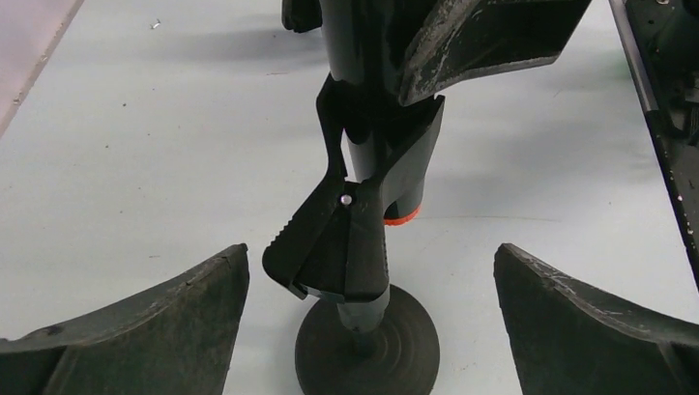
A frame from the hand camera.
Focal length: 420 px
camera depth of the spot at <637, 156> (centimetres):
37.1
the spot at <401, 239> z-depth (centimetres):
36.7
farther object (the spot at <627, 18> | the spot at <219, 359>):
spot at <627, 18>
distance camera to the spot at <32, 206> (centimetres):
44.6
